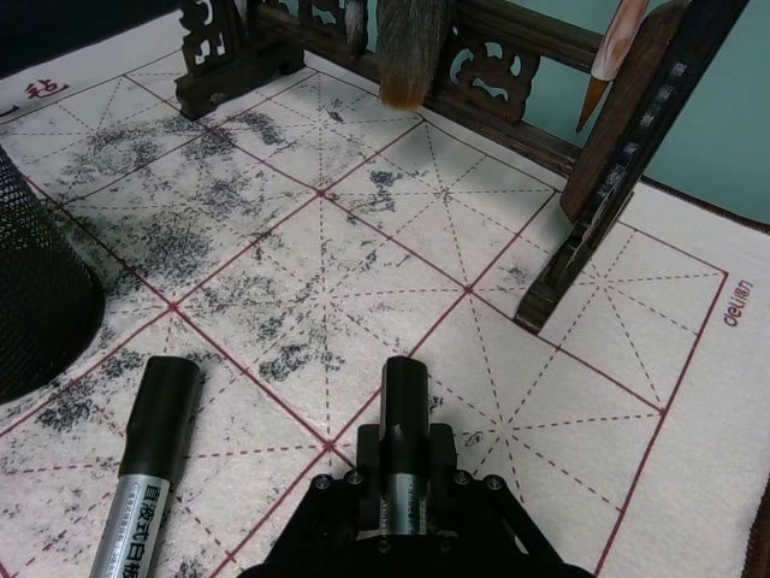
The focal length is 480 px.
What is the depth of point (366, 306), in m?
0.223
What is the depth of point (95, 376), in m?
0.197
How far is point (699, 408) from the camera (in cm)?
19.8
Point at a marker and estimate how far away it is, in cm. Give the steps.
Location: (159, 430)
Endpoints: (121, 464), (177, 478)
Apparent size = √((177 - 121)² + (478 - 464)²) = 58 px
Real size ≈ 1.9 cm
Depth = focal length × real size / apparent size = 480 × 1.9 / 58 = 15.7 cm
